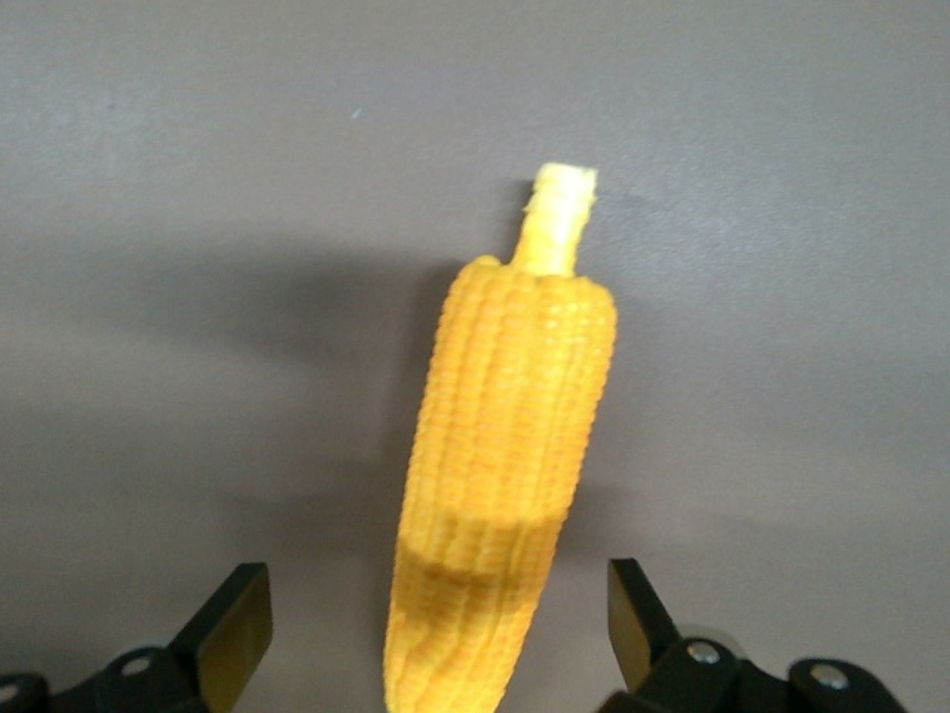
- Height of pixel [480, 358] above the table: 41 mm
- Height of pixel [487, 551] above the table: 45 mm
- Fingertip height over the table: 37 mm
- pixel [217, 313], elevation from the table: 0 mm
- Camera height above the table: 187 mm
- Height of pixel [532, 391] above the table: 43 mm
